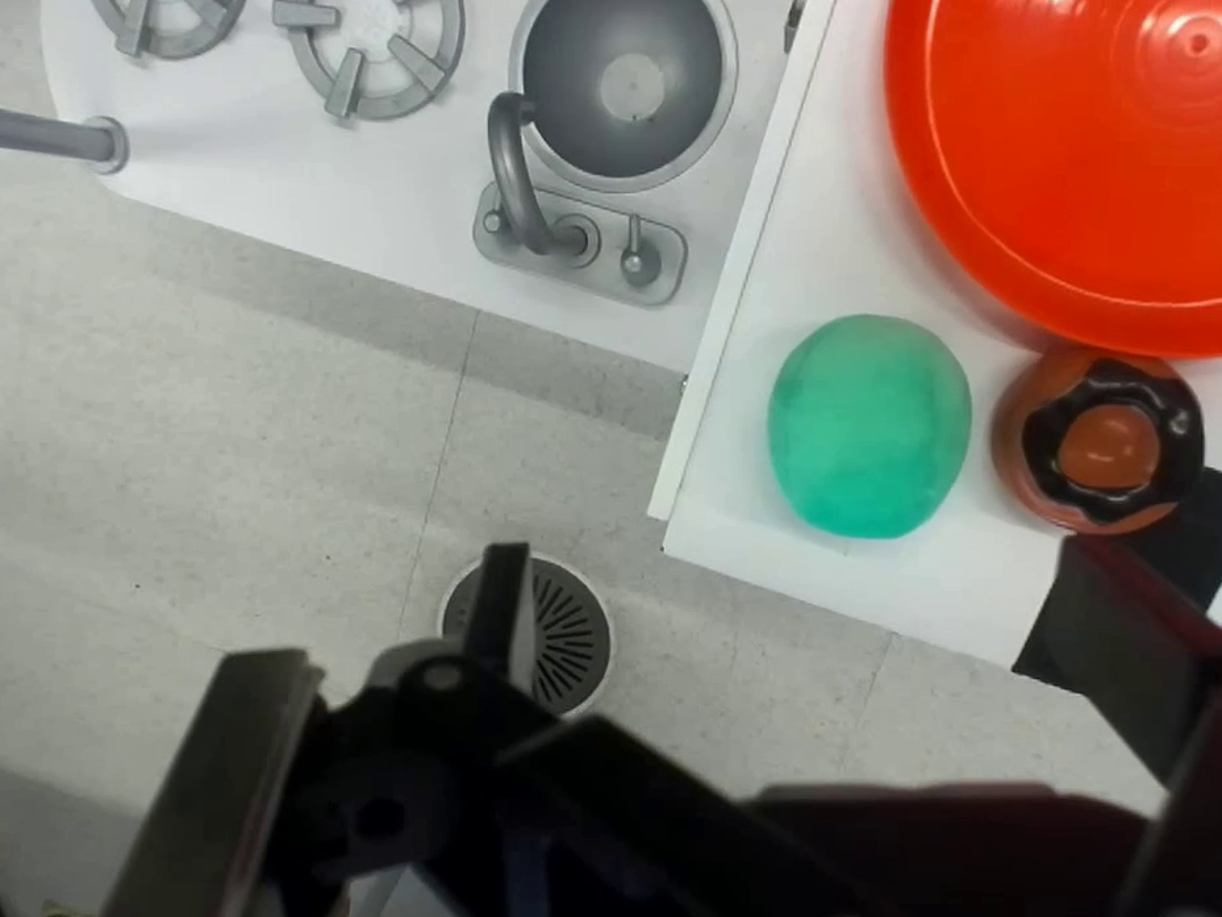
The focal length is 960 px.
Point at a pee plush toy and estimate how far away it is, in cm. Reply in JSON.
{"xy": [868, 428], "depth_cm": 27.8}
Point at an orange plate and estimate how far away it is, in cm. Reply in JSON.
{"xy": [1205, 171], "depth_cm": 29.3}
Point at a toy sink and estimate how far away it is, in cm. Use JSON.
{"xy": [626, 92], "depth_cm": 71.4}
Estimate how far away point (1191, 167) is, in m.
0.294
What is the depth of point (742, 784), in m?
1.251
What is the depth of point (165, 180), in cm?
74.7
